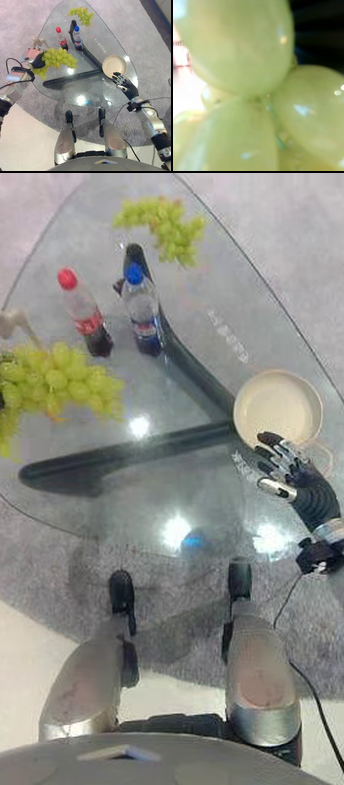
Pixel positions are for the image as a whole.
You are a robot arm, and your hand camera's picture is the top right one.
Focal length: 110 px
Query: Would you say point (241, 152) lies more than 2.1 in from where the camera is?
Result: Yes.
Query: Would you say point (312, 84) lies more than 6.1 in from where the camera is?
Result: No.
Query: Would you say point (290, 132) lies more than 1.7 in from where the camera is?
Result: Yes.
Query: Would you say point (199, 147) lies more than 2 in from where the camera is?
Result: Yes.
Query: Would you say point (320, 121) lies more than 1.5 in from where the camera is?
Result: Yes.
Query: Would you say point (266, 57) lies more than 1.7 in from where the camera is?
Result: Yes.
